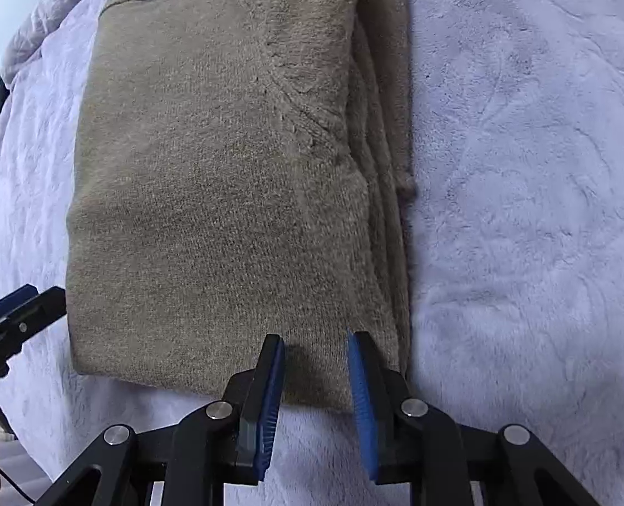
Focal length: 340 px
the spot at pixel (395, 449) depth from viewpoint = 6.6 centimeters
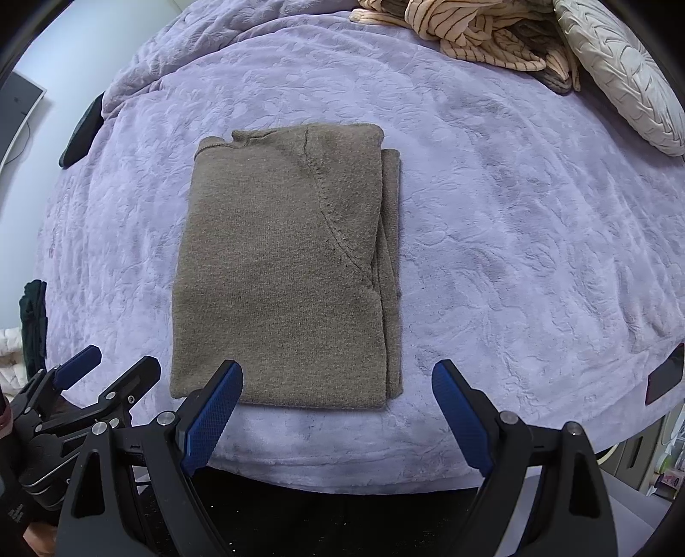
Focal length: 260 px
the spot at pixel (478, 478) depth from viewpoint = 18.1 centimeters
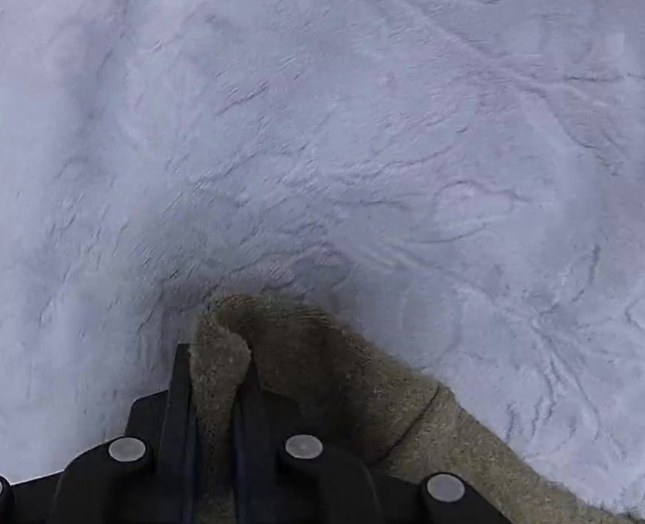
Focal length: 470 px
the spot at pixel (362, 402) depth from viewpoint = 11.6 centimeters
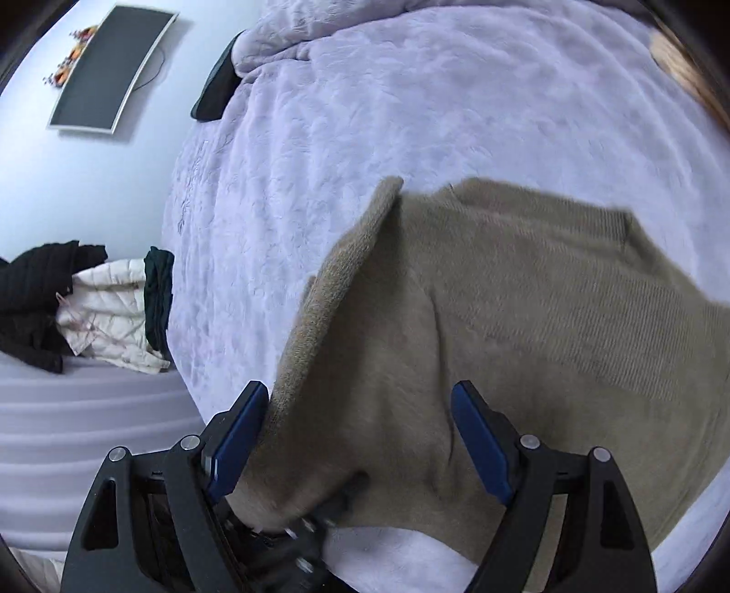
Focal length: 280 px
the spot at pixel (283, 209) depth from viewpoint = 34.8 centimeters
